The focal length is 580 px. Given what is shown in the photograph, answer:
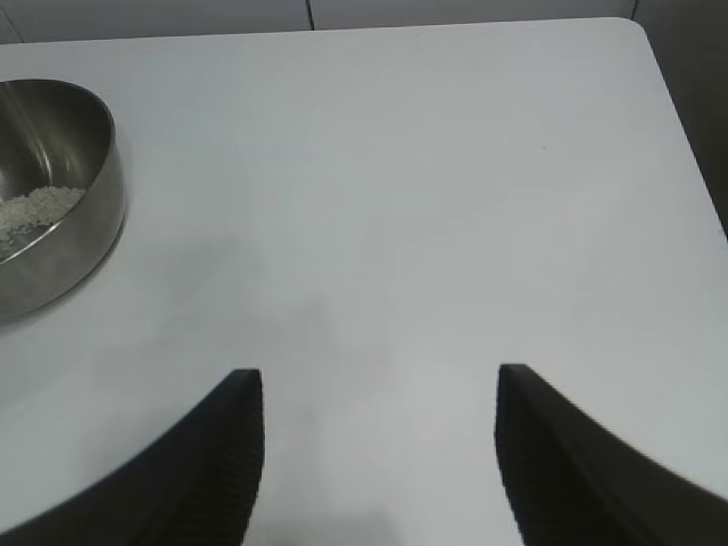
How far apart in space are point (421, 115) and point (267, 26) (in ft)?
0.91

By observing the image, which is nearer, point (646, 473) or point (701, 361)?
point (646, 473)

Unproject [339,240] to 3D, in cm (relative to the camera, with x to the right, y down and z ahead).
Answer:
(-2.2, -1.6, 46.0)

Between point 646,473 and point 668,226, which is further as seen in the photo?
point 668,226

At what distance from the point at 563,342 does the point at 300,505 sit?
0.649 ft

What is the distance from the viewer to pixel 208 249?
45.6 cm

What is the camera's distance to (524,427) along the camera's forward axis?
0.335 ft

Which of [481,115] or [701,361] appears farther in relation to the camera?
[481,115]

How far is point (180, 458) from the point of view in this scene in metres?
0.08

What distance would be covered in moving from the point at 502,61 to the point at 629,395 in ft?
1.31

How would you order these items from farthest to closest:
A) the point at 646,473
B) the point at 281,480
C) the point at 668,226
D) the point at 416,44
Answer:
the point at 416,44, the point at 668,226, the point at 281,480, the point at 646,473

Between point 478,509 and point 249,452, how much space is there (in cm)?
25.1

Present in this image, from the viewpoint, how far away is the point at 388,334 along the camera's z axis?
400mm

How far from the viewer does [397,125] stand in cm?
55.8

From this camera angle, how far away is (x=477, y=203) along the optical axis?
485mm

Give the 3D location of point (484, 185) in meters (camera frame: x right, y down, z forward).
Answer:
(0.099, -0.064, 0.498)

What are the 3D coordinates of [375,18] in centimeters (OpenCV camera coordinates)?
(1.0, -29.4, 71.4)

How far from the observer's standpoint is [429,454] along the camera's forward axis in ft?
1.13

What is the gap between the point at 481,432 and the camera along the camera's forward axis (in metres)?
0.35

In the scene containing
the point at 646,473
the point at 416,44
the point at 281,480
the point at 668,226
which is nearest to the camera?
the point at 646,473

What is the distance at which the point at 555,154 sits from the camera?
1.718ft

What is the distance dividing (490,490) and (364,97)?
402mm

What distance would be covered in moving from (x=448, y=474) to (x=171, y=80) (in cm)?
49.3
